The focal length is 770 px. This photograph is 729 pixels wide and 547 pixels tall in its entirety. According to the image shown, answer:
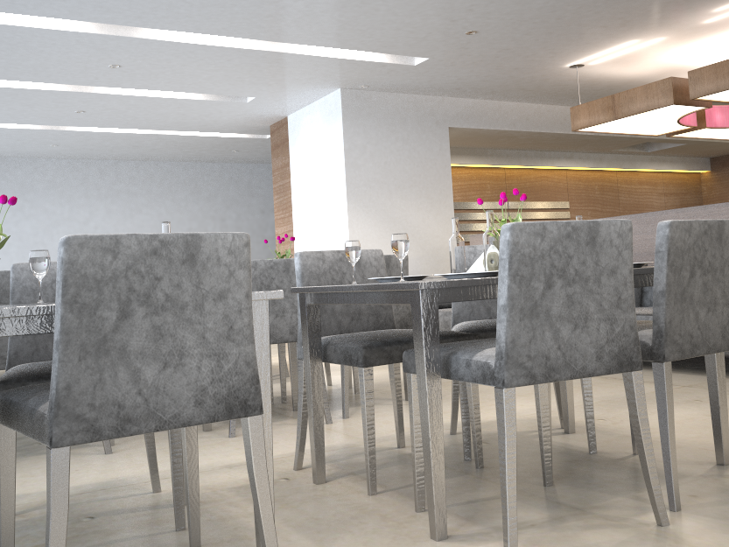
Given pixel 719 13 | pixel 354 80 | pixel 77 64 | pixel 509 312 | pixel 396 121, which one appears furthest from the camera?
pixel 396 121

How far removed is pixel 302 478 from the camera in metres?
2.62

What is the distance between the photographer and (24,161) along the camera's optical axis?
1021cm

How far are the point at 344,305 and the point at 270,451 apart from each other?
42.2 inches

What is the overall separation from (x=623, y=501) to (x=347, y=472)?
3.02ft

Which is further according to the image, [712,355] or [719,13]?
[719,13]

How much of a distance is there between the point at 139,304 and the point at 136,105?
6671 mm

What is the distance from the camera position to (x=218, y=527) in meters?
2.15

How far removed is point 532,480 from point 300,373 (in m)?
0.85

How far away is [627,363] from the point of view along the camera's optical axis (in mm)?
1928

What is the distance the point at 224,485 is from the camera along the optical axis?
8.49 ft

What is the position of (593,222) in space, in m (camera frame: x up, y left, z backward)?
(0.12, -0.55, -1.86)

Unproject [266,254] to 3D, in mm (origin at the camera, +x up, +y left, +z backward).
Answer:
(298, 1499, -11840)

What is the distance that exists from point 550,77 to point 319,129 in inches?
92.3

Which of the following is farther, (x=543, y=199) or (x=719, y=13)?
(x=543, y=199)

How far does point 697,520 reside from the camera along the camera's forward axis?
197cm

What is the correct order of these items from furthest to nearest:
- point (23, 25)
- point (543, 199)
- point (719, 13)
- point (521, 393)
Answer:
point (543, 199)
point (719, 13)
point (23, 25)
point (521, 393)

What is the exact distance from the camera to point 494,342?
80.0 inches

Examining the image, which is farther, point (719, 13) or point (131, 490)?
point (719, 13)

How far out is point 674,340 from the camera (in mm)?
2098

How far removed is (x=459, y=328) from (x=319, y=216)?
5.24 metres

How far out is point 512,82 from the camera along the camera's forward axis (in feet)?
24.8

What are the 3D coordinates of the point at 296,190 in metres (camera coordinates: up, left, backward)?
(0.91, 0.75, -8.41)
